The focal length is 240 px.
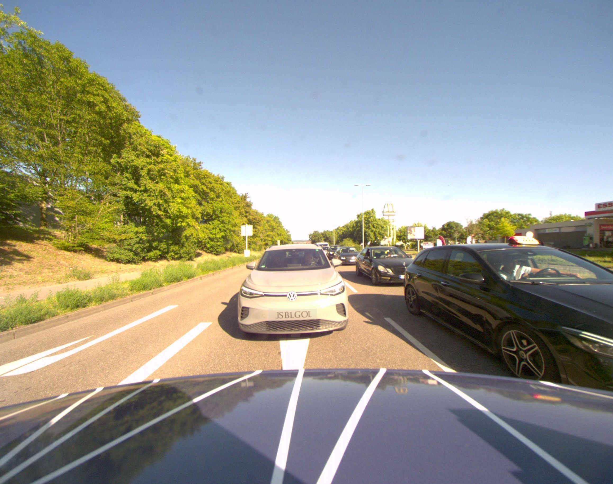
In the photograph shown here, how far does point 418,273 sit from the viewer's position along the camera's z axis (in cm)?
512

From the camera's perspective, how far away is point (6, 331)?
14.4 ft

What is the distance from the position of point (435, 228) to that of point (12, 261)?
2833 inches

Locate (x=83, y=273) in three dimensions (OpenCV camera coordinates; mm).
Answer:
(-10132, 1442, 10703)

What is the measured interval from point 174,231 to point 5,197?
32.3 feet

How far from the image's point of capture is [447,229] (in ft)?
223

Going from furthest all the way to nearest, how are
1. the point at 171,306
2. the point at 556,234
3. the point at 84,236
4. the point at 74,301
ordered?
1. the point at 556,234
2. the point at 84,236
3. the point at 171,306
4. the point at 74,301

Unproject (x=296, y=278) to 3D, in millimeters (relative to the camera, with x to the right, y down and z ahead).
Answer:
(-198, 682, 4519)

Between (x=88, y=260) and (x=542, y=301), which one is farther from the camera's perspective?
(x=88, y=260)

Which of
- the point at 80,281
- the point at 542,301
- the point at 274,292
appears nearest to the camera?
the point at 542,301

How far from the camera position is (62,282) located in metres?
9.58

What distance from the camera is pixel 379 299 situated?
23.9ft

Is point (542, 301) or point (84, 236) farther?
point (84, 236)

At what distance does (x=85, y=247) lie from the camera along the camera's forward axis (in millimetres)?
13074

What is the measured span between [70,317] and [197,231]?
1633 centimetres

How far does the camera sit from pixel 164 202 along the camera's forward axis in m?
15.3

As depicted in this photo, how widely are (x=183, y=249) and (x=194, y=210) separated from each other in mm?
3389

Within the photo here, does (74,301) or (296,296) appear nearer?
(296,296)

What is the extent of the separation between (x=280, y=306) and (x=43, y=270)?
42.2 ft

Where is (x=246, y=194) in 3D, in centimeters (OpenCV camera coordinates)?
(-1146, -888, 4556)

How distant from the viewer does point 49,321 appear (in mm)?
5140

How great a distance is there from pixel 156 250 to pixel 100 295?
15.5m

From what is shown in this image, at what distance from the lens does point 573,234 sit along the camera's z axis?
38.2m
